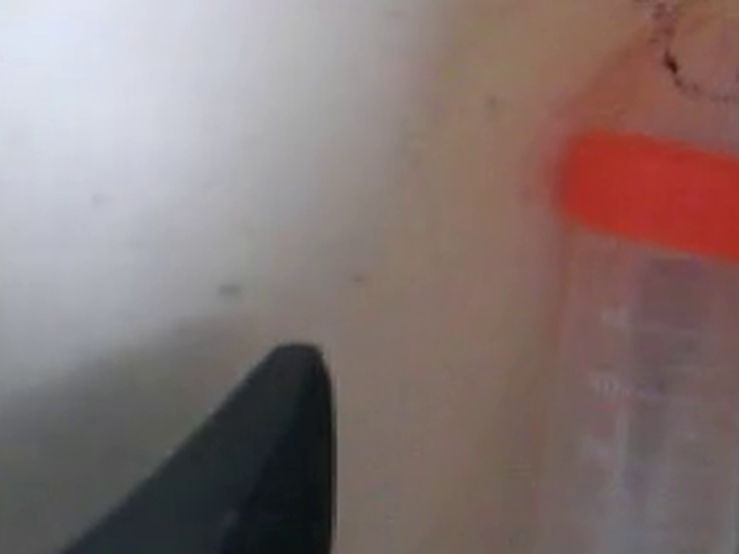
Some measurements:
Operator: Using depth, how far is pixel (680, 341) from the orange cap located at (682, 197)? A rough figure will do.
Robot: 1 in
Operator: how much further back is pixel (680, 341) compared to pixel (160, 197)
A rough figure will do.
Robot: 2 in
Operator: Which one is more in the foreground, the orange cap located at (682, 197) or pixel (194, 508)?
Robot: pixel (194, 508)
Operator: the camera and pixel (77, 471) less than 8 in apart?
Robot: yep
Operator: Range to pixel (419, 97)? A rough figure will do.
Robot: 6 in
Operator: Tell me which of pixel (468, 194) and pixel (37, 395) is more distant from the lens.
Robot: pixel (468, 194)
